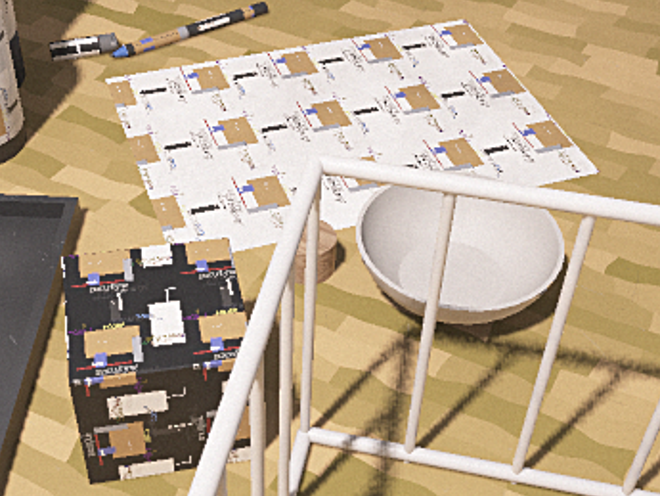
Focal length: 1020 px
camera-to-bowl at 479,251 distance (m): 0.632
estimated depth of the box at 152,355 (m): 0.460
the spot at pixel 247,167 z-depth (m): 0.690
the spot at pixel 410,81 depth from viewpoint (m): 0.774
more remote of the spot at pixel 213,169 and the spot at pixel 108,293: spot at pixel 213,169
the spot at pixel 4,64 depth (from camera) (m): 0.649
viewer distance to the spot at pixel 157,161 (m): 0.690
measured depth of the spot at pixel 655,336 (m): 0.592
